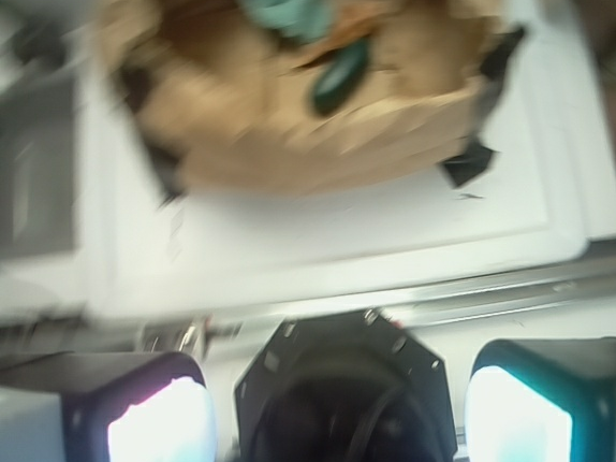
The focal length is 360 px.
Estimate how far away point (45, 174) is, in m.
0.29
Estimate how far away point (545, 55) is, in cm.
27.2
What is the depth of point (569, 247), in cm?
26.1
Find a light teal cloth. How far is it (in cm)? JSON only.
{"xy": [296, 12], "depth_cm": 26.9}
